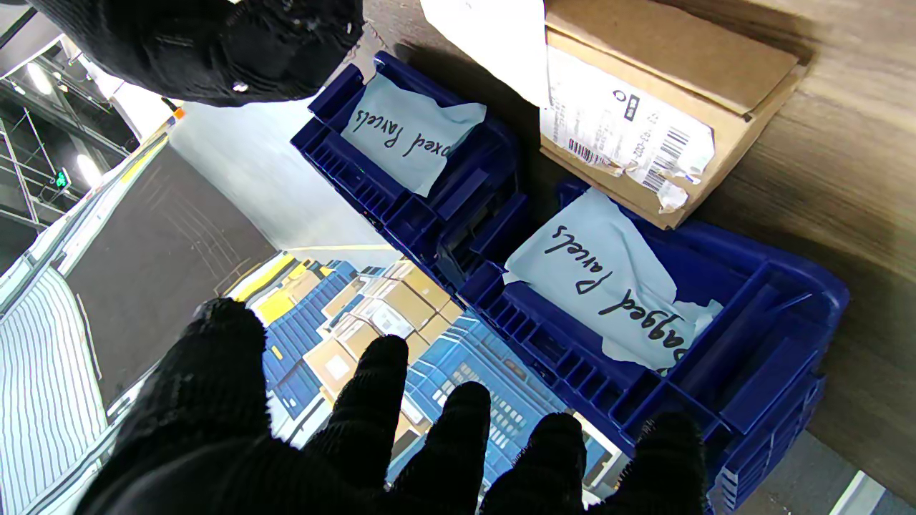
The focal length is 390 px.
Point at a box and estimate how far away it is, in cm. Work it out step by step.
Pixel: (332, 363)
Endpoints: (318, 377), (349, 354)
Size in pixels = √((349 - 318)² + (377 - 354)²) = 39 px
Physical size ≈ 5.9 cm
Distance = focal length · physical size / size in pixels = 390 · 5.9 / 39 = 59.0 cm
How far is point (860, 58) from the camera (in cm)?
13.3
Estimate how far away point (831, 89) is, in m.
0.148
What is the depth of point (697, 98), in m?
0.154
